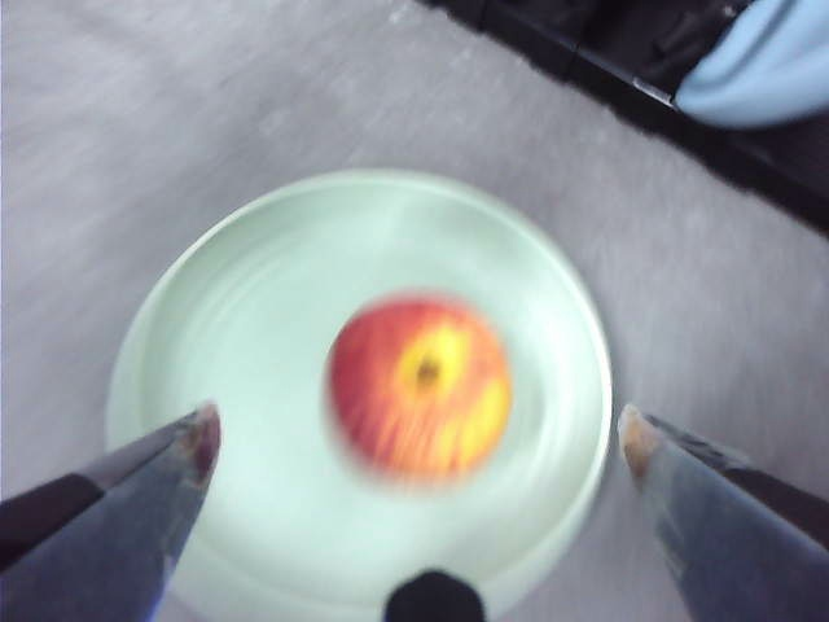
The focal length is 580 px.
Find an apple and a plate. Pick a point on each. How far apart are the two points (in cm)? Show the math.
Apple: pixel (419, 369), depth ≈ 19.4 cm
Plate: pixel (301, 538), depth ≈ 23.8 cm
Difference across the image ≈ 8.7 cm
Depth difference = 23.8 − 19.4 = 4.4 cm
Total distance = √(difference across the image² + depth difference²) = √(8.7² + 4.4²) = 9.7 cm
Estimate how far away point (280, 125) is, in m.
0.317
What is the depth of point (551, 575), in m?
0.233
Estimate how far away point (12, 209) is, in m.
0.298
